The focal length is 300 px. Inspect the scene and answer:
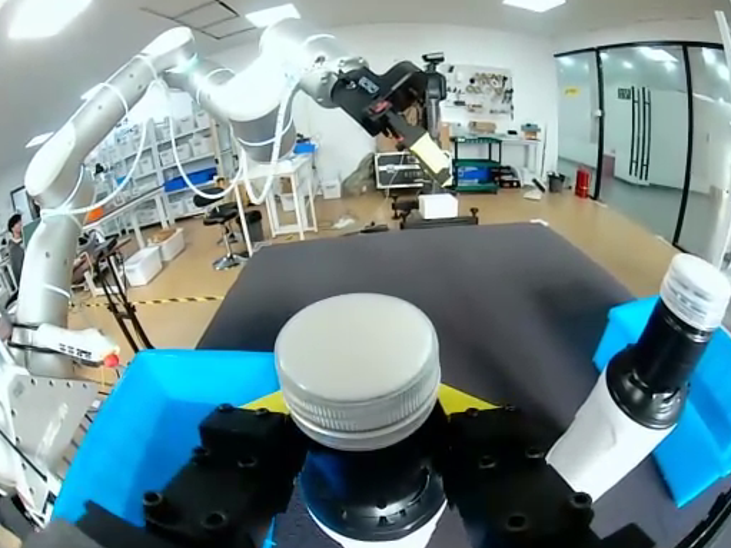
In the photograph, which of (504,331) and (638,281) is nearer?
(504,331)

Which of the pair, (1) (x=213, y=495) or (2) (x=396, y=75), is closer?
(1) (x=213, y=495)

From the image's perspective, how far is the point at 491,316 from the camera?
1.217 ft

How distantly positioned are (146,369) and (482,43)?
4.98 metres

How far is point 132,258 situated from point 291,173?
1.89 m

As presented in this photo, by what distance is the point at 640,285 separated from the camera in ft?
5.14

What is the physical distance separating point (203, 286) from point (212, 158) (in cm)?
263.4

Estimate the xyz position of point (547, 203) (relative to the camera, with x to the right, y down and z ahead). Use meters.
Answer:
(2.234, -0.881, 3.193)

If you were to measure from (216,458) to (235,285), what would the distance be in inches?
18.59

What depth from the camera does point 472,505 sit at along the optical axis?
61 mm

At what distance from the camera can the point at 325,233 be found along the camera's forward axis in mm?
2814

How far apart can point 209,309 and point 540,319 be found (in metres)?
1.98

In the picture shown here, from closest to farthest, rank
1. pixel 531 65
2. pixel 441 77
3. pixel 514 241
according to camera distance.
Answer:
pixel 514 241
pixel 441 77
pixel 531 65

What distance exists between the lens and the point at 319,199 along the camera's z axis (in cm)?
389.3

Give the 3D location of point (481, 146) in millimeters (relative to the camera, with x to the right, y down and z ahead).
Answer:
(1631, -1829, 3825)

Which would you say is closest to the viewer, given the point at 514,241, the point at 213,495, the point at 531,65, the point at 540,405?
the point at 213,495

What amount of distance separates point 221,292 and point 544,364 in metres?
2.16

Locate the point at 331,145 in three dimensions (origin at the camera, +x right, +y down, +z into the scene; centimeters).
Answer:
(-49.2, -179.5, 394.4)

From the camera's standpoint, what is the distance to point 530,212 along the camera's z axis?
9.747 ft

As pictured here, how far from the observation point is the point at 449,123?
3.88 meters

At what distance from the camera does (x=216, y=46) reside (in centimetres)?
301.5

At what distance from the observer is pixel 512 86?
3533mm
